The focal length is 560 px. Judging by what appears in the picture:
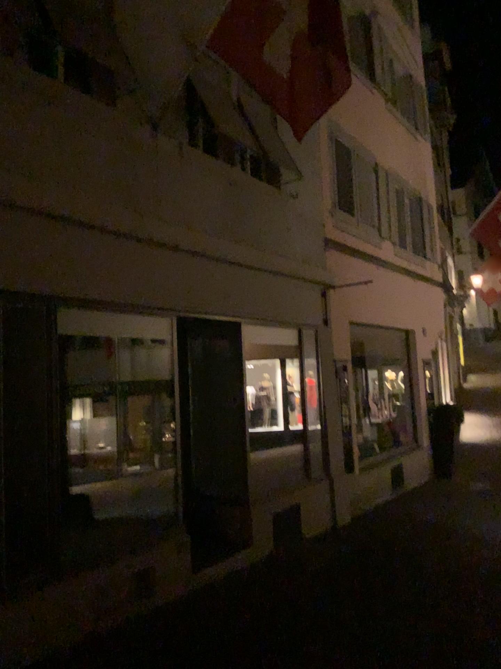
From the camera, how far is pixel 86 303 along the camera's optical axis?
4086mm

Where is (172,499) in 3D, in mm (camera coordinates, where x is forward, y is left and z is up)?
(4668, 649, -1443)

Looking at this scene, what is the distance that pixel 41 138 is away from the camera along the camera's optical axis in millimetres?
3820

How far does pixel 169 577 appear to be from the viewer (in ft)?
14.7

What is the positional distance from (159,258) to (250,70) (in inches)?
65.2

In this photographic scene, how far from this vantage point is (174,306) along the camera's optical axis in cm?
484

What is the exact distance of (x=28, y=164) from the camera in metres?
3.70

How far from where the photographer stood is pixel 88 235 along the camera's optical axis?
412 centimetres

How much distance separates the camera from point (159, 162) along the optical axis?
4891 millimetres

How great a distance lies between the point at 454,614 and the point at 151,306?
3.38 metres

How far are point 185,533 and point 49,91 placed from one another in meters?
3.59

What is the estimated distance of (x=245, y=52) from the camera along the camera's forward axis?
14.1 ft

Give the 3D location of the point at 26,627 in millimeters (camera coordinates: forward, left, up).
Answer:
(3406, 1370, -1837)

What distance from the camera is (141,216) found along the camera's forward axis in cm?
459

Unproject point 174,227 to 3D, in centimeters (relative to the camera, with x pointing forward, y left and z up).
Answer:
(489, 66, 88)

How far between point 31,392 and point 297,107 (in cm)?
265
